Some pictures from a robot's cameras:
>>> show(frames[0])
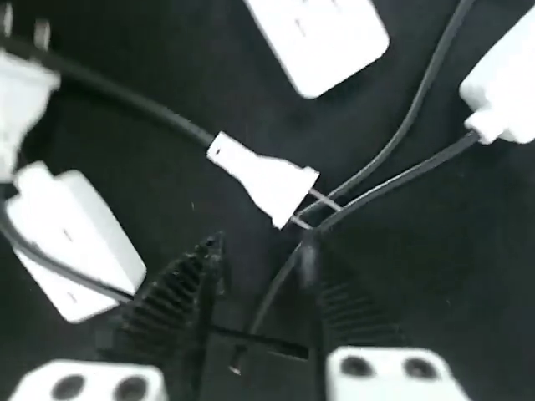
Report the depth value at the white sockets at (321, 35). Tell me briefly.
Around 11.8 cm.
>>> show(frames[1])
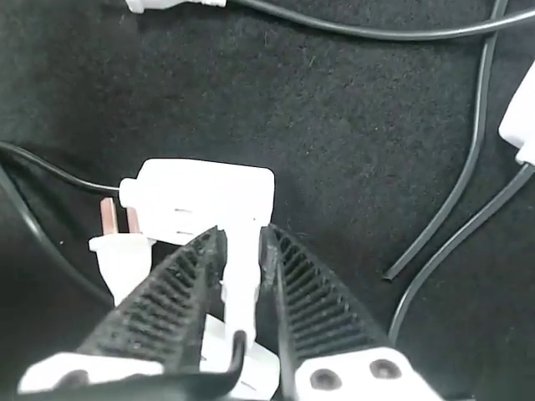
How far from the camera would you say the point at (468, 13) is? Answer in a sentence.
The point at (468, 13) sits about 15.2 cm away.
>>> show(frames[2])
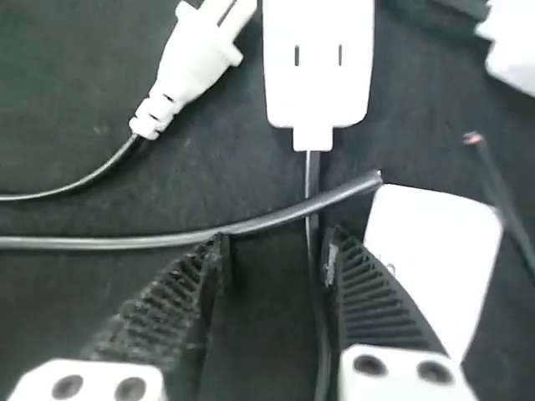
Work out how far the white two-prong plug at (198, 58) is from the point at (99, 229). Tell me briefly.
Around 6.4 cm, point to point.
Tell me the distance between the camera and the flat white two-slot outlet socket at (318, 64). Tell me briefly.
Somewhere near 10.5 cm.
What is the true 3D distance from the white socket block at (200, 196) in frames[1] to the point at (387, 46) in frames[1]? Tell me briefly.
~9.6 cm
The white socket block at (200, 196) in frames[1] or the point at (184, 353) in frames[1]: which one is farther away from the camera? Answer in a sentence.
That's the white socket block at (200, 196) in frames[1].
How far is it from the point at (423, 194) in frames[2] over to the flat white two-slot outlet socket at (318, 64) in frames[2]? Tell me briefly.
About 4.7 cm apart.
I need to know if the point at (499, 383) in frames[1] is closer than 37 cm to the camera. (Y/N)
Y
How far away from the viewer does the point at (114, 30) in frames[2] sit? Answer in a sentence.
The depth is 12.3 cm.
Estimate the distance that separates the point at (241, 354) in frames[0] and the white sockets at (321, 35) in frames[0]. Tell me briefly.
Close to 13.8 cm.
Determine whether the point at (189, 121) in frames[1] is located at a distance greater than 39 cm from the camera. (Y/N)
N
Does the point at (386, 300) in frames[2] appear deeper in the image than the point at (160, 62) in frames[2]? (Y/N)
N
